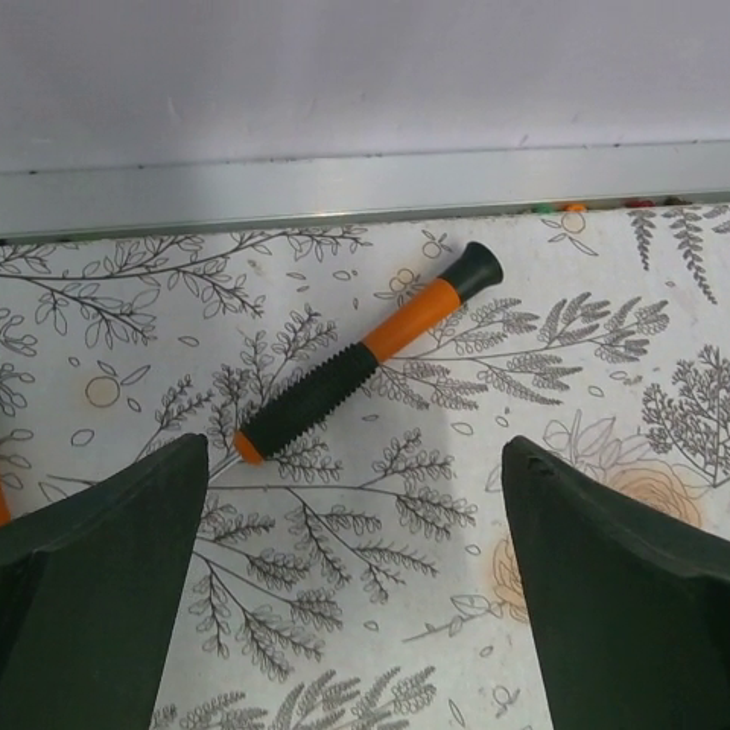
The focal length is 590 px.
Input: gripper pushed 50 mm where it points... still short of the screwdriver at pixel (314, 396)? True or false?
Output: false
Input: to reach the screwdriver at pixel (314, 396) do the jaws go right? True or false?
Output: false
